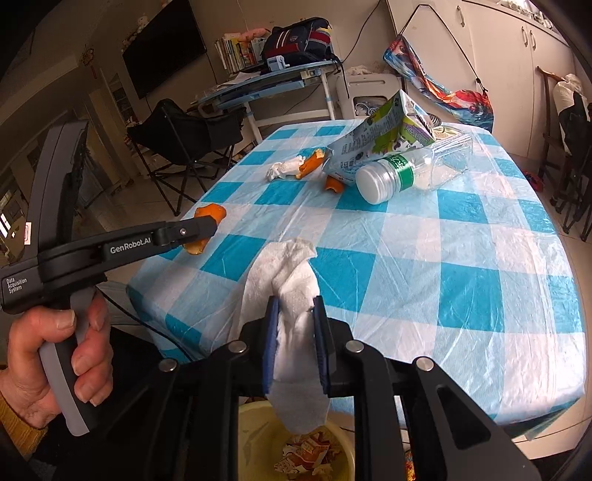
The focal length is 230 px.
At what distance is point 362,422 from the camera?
43 mm

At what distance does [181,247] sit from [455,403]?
0.934ft

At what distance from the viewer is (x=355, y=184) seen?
0.825ft

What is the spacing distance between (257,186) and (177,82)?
2.131 metres

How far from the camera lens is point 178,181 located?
1.685m

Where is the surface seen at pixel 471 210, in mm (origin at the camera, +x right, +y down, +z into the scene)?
(175, -38, 174)

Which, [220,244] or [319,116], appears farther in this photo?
[319,116]

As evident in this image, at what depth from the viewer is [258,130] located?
4.718ft

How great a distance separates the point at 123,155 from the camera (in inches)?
105.67

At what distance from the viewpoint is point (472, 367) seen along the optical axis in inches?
3.53

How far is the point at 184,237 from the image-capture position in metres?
0.143

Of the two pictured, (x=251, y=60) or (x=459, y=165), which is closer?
(x=459, y=165)

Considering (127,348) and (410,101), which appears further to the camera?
(127,348)

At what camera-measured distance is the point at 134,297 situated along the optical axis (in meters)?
0.215

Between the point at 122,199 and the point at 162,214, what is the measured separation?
5.437 feet

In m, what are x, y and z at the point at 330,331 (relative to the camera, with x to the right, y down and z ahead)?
(0.014, 0.033, 0.085)

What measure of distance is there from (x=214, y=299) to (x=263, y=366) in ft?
0.429
